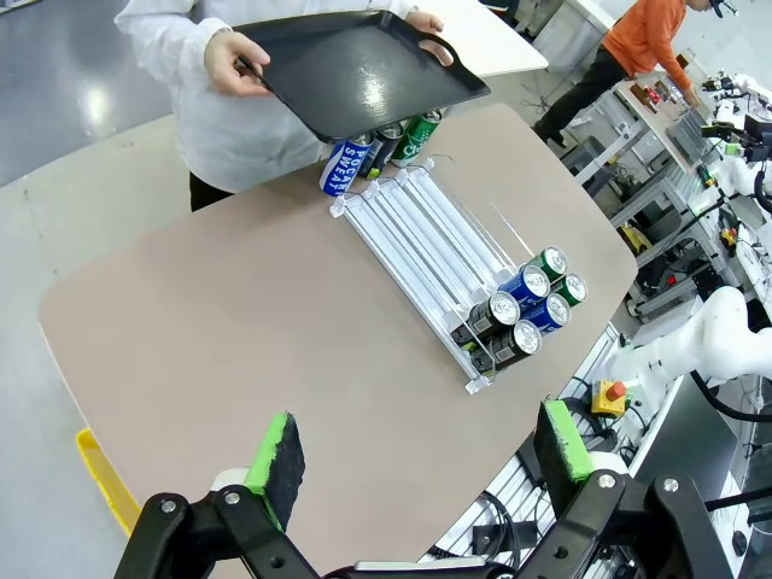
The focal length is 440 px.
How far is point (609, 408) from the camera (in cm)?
88.9
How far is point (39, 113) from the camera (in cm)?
142.2
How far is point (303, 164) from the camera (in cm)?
85.0
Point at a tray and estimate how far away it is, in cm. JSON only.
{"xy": [352, 72], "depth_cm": 62.3}
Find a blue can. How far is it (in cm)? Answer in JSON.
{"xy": [528, 286], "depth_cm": 62.2}
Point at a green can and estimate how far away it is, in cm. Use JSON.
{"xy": [550, 259], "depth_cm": 66.3}
